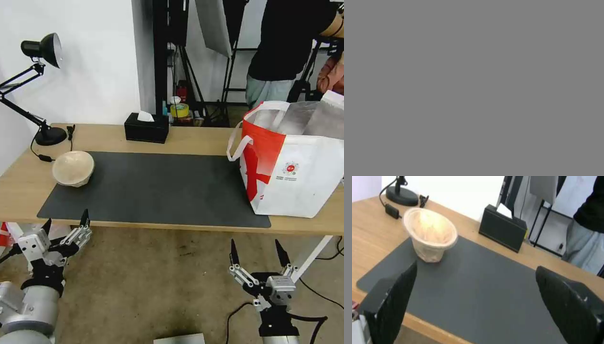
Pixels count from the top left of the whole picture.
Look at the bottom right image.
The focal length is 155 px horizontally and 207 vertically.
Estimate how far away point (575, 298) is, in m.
0.086
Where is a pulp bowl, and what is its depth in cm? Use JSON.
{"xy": [430, 233], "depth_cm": 48.6}
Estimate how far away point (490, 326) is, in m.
0.337
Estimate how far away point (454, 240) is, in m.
0.402
